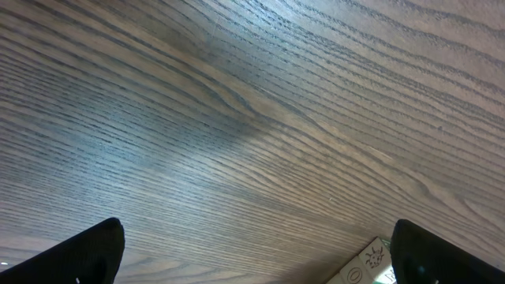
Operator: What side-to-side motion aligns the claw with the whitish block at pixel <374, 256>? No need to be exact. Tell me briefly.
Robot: 121 millimeters right.
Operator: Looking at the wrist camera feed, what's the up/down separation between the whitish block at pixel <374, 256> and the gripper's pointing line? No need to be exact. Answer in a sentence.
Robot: Move 142 millimeters down.
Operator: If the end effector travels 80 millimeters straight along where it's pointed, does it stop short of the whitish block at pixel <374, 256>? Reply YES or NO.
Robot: YES.
